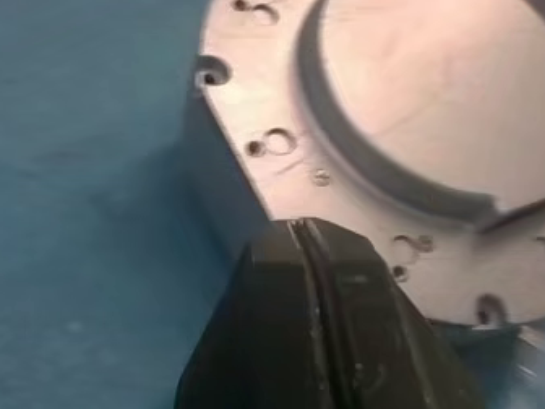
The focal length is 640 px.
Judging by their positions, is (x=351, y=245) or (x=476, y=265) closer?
(x=351, y=245)

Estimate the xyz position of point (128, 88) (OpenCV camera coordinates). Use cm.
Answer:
(-4.0, -3.3, 17.6)

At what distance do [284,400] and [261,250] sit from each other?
2.6 cm

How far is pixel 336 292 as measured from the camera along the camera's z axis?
0.245 ft

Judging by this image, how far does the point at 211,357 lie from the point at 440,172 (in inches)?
2.26

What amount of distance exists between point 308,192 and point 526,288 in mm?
40

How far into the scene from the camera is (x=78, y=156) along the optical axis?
0.15 m

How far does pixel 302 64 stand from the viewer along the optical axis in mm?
120

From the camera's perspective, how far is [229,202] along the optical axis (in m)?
0.12

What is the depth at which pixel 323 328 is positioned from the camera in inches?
2.80

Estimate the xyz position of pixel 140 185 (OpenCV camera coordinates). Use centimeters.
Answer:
(-3.1, -0.4, 14.7)

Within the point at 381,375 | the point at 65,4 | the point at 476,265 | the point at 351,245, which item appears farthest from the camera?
the point at 65,4

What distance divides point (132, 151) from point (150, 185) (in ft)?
0.04

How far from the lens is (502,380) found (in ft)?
0.42

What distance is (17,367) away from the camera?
105 mm

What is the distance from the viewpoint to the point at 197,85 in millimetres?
114

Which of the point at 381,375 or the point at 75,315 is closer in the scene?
the point at 381,375
